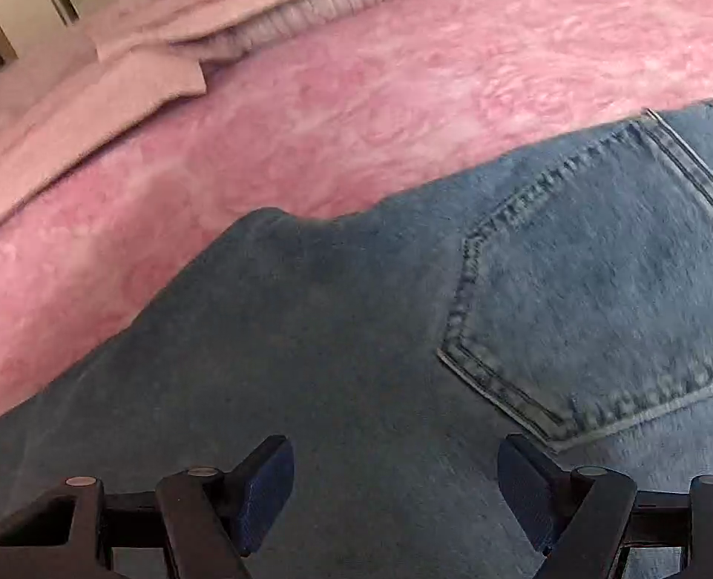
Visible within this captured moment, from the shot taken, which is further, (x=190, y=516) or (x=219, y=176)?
(x=219, y=176)

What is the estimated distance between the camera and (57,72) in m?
0.644

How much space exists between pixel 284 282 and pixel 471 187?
4.05 inches

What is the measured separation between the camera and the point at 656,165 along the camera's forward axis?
0.640 ft

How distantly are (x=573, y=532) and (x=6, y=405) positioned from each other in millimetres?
422

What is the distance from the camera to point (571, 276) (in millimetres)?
202

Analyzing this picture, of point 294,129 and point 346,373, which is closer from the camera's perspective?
point 346,373

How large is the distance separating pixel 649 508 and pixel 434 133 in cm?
35.5

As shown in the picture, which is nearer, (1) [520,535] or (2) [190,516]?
(2) [190,516]

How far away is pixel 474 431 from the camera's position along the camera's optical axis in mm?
181

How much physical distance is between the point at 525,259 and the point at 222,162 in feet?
1.218

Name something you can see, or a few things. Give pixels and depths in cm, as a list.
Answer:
- jeans (540, 319): 19.9 cm
- back pocket (628, 305): 18.1 cm

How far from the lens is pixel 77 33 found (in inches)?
27.66

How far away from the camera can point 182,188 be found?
507 mm

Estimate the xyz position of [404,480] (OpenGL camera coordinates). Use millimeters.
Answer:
(16, -65, -180)

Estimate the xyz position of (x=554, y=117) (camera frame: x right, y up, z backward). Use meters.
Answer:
(0.136, 0.121, -0.354)

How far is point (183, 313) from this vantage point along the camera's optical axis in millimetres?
296

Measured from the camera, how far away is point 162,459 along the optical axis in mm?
231
